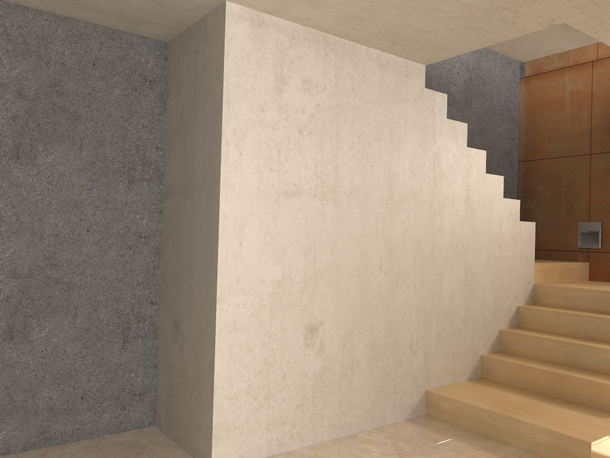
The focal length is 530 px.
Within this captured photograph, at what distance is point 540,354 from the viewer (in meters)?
4.06

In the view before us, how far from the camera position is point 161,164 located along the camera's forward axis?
3439mm

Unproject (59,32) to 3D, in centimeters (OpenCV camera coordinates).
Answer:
(-142, -114, 307)

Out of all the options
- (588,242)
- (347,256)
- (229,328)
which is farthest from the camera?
(588,242)

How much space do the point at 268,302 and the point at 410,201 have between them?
1.32m

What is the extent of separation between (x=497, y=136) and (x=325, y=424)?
381 cm

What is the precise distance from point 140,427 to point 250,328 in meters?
1.13

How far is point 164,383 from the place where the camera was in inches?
131

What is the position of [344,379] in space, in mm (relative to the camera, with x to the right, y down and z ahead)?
(250, 950, 3335)

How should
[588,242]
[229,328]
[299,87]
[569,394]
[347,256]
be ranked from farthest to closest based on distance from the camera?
[588,242] > [569,394] > [347,256] > [299,87] > [229,328]

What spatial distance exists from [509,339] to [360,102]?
2317mm

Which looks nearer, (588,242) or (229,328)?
(229,328)

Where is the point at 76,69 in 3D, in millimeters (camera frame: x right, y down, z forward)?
(-1351, -942, 3123)

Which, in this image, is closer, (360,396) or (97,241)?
(97,241)

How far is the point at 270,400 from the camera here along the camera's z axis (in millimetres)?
3000

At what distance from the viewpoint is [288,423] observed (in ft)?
10.1

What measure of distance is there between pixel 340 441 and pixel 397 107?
220 cm

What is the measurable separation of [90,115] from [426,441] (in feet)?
9.40

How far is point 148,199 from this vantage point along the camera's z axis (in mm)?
3389

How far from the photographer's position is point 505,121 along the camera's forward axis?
18.9ft

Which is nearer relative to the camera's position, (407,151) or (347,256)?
(347,256)

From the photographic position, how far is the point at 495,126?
5.65m

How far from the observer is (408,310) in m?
3.69
